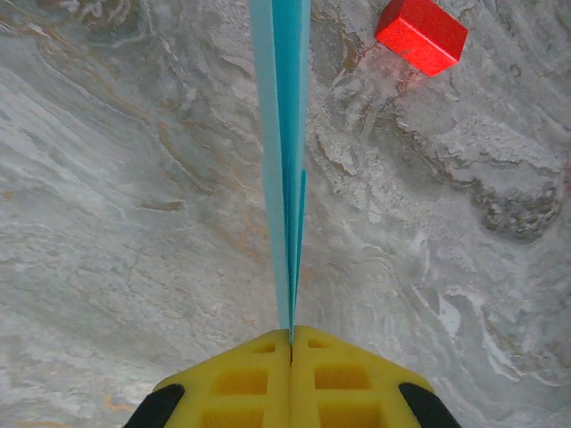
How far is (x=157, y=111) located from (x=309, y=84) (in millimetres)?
105

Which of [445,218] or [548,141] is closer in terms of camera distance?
[445,218]

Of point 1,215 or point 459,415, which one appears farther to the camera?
point 459,415

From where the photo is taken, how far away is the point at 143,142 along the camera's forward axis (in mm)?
205

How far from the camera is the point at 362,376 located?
70mm

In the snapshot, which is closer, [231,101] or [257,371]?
[257,371]

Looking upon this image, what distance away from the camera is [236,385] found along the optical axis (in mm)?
73

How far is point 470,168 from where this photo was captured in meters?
0.30

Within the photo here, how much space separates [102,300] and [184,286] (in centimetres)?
4.5

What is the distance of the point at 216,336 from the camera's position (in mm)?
217

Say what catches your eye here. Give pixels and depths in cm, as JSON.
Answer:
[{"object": "paper plane", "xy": [284, 160], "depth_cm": 8.1}]

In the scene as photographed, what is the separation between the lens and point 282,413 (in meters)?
0.06

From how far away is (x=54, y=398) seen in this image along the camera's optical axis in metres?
0.18

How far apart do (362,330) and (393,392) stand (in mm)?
205

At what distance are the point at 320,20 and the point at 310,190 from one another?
0.12m

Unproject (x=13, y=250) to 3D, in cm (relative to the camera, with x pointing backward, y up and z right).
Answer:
(-18.1, -1.9, -14.3)

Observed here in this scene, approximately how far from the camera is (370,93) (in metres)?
0.26

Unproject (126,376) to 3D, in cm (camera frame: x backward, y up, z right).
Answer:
(-19.8, -9.3, -9.2)
